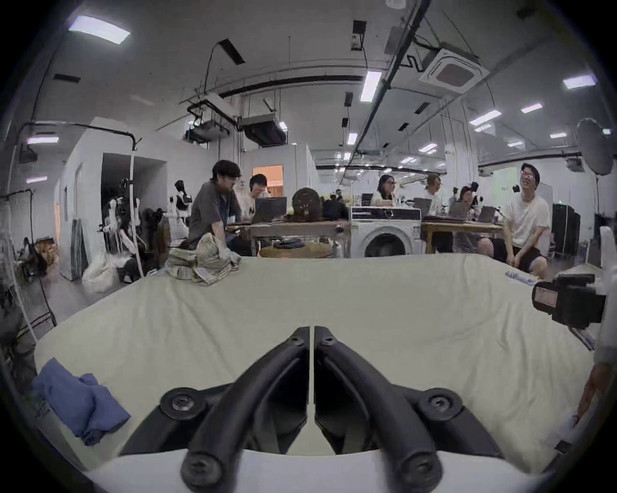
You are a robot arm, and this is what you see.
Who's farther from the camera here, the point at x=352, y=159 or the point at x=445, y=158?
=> the point at x=352, y=159
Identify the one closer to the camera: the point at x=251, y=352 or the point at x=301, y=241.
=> the point at x=251, y=352
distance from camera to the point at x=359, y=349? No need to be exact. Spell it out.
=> three hundred fourteen millimetres
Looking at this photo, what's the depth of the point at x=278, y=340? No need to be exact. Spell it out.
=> three hundred forty-six millimetres
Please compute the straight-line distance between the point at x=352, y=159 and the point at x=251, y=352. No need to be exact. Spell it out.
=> eight thousand nineteen millimetres
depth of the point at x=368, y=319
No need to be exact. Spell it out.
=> four hundred eleven millimetres
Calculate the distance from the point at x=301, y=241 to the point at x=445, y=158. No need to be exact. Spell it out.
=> six thousand five hundred twenty-five millimetres
